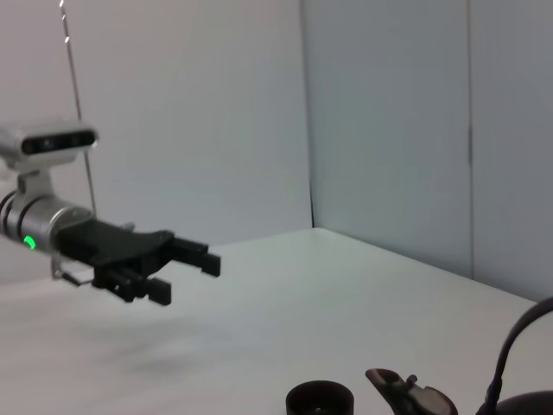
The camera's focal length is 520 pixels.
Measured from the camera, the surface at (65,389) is 19.3 inches away.
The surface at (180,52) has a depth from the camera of 33.4 inches.
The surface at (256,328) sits 23.3 inches from the camera.
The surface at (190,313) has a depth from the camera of 25.4 inches.
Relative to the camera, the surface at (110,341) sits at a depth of 23.0 inches.
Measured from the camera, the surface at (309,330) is 22.8 inches away.
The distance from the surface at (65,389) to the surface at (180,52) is 21.8 inches.
